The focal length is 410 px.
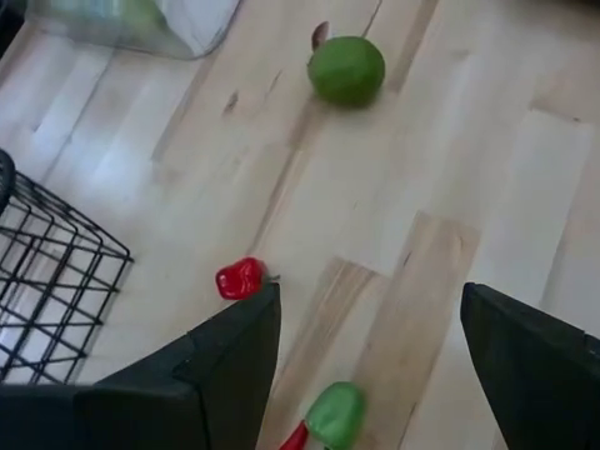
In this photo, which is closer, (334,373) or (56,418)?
(56,418)

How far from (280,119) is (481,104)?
0.147 m

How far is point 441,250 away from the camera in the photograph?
250mm

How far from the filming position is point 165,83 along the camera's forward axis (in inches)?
14.23

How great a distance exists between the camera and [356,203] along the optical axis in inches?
10.89

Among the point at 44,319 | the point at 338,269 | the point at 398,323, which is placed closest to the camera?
the point at 398,323

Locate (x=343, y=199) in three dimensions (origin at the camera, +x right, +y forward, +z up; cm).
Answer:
(3.0, 28.1, 1.8)

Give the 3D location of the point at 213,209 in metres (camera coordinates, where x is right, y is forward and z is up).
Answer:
(-0.064, 0.310, 0.012)

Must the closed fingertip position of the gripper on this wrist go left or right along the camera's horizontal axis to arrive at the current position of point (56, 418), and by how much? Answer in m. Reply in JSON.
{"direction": "left", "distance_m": 0.042}

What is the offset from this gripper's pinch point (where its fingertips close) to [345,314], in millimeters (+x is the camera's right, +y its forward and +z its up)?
(10, 150, -37)

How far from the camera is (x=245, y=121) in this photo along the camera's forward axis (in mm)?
324

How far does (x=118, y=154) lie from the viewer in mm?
354

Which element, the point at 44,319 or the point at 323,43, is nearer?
the point at 323,43

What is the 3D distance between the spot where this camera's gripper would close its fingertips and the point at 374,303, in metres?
0.152

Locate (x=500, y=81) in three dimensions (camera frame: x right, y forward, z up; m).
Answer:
(0.139, 0.269, 0.099)

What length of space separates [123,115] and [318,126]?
0.587ft

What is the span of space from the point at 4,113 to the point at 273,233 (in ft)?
1.022

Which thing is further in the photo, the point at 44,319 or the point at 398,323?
the point at 44,319

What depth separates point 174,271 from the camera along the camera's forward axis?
1.001 feet

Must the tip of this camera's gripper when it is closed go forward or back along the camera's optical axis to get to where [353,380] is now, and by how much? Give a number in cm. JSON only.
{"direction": "forward", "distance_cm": 13.7}

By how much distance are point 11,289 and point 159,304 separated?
13.6 cm

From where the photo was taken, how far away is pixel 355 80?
0.880 feet

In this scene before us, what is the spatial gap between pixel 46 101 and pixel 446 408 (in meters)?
0.427

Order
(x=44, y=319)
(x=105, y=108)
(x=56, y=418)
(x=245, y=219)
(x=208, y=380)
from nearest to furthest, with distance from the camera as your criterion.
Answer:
(x=56, y=418), (x=208, y=380), (x=245, y=219), (x=44, y=319), (x=105, y=108)

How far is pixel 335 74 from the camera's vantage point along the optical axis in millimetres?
270

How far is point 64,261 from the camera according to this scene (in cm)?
33.7

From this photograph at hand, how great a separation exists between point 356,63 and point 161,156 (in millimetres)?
174
